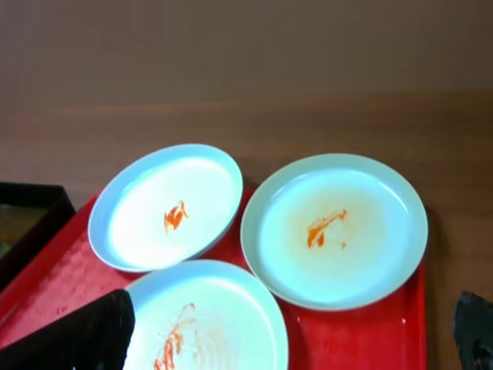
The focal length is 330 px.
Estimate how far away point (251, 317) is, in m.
0.293
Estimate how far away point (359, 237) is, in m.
0.336
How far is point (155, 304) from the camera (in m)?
0.314
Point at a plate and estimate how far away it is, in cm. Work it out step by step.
Pixel: (335, 225)
Edges: (241, 232), (426, 232)
Apparent size = 426 - 241 = 185 px
Actual size ≈ 18.1 cm
Distance = focal length · actual size / apparent size = 330 · 18.1 / 185 = 32.3 cm
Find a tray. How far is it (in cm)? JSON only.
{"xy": [370, 337], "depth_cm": 27.4}
